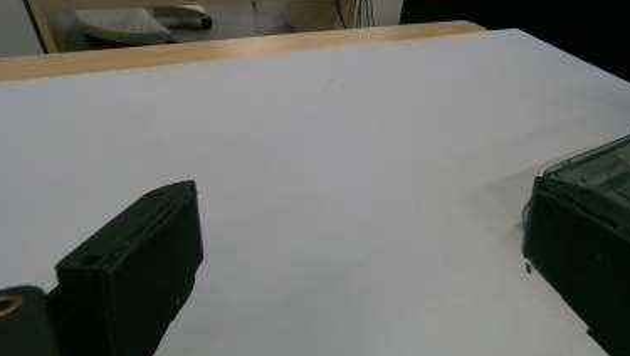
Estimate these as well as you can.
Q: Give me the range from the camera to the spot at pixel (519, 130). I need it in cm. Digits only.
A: 36.4
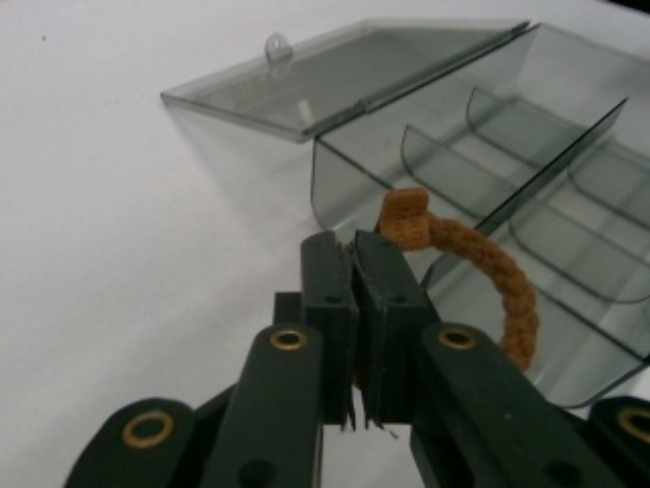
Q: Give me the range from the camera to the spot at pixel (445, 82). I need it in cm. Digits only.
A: 21.8
